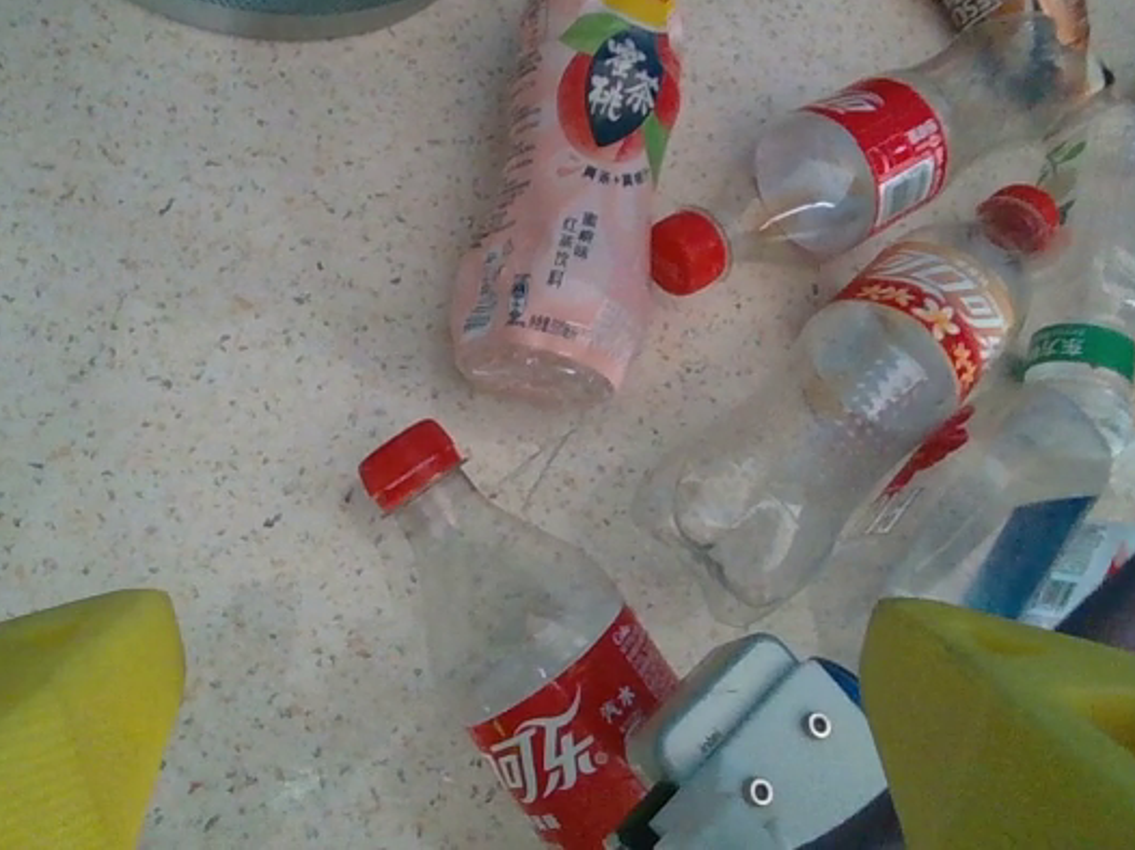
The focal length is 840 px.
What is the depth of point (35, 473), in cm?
26.3
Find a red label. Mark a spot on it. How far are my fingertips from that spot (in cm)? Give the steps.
Where the fingertips would meet: at (518, 639), depth: about 9.3 cm
Red label: at (557, 747), depth: about 23.2 cm
Forward = object depth - fingertip depth = 23.2 - 9.3 = 13.9 cm
Right of the fingertips: about 1.3 cm
Down from the fingertips: about 8.1 cm
Total distance = sqrt(forward^2 + right^2 + down^2) = sqrt(13.9^2 + 1.3^2 + 8.1^2) = 16.1 cm
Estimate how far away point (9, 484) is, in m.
0.26
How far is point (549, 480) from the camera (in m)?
0.31
